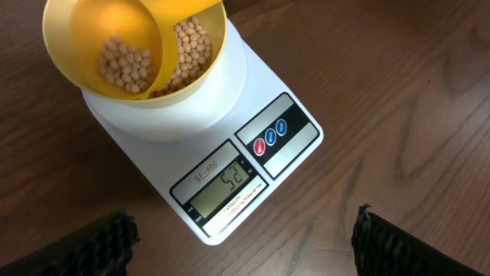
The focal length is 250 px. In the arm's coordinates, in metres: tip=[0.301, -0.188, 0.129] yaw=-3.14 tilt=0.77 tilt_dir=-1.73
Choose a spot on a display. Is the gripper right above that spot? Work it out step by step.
Display: pixel (233, 176)
Spot straight below the gripper: (224, 220)
Error right in the picture: about 0.007 m
Error up in the picture: about 0.037 m
Picture right, in the arm's axes = (cos(yaw), sin(yaw)) = (cos(-3.14), sin(-3.14)) = (-1.000, -0.002)
Picture up, in the arm's axes = (-sin(yaw), cos(yaw)) = (0.002, -1.000)
Move = error right * picture right + error up * picture up = 0.007 * (-1.000, -0.002) + 0.037 * (0.002, -1.000) = (-0.007, -0.037) m
Target = tip + move = (0.301, -0.188) + (-0.007, -0.037) = (0.294, -0.225) m
Length of the move = sqrt((-0.007)^2 + (-0.037)^2) = 0.038 m
Lined up (within 0.02 m)? 0.038 >= 0.02, so no
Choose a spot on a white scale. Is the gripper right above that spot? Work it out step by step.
White scale: pixel (240, 133)
Spot straight below the gripper: (224, 220)
Error right in the picture: about 0.012 m
Error up in the picture: about 0.075 m
Picture right, in the arm's axes = (cos(yaw), sin(yaw)) = (cos(-3.14), sin(-3.14)) = (-1.000, -0.002)
Picture up, in the arm's axes = (-sin(yaw), cos(yaw)) = (0.002, -1.000)
Move = error right * picture right + error up * picture up = 0.012 * (-1.000, -0.002) + 0.075 * (0.002, -1.000) = (-0.012, -0.075) m
Target = tip + move = (0.301, -0.188) + (-0.012, -0.075) = (0.289, -0.263) m
Length of the move = sqrt((-0.012)^2 + (-0.075)^2) = 0.076 m
Lined up (within 0.02 m)? 0.076 >= 0.02, so no
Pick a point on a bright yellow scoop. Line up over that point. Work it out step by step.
Bright yellow scoop: pixel (140, 21)
Spot straight below the gripper: (224, 220)
Error right in the picture: about -0.075 m
Error up in the picture: about 0.149 m
Picture right, in the arm's axes = (cos(yaw), sin(yaw)) = (cos(-3.14), sin(-3.14)) = (-1.000, -0.002)
Picture up, in the arm's axes = (-sin(yaw), cos(yaw)) = (0.002, -1.000)
Move = error right * picture right + error up * picture up = -0.075 * (-1.000, -0.002) + 0.149 * (0.002, -1.000) = (0.075, -0.149) m
Target = tip + move = (0.301, -0.188) + (0.075, -0.149) = (0.376, -0.337) m
Length of the move = sqrt(0.075^2 + (-0.149)^2) = 0.167 m
Lined up before the move (within 0.02 m)? 0.167 >= 0.02, so no
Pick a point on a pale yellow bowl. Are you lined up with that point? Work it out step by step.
Pale yellow bowl: pixel (73, 45)
Spot straight below the gripper: (224, 220)
Error right in the picture: about -0.113 m
Error up in the picture: about 0.116 m
Picture right, in the arm's axes = (cos(yaw), sin(yaw)) = (cos(-3.14), sin(-3.14)) = (-1.000, -0.002)
Picture up, in the arm's axes = (-sin(yaw), cos(yaw)) = (0.002, -1.000)
Move = error right * picture right + error up * picture up = -0.113 * (-1.000, -0.002) + 0.116 * (0.002, -1.000) = (0.113, -0.116) m
Target = tip + move = (0.301, -0.188) + (0.113, -0.116) = (0.414, -0.304) m
Length of the move = sqrt(0.113^2 + (-0.116)^2) = 0.162 m
Lined up (within 0.02 m)? 0.162 >= 0.02, so no
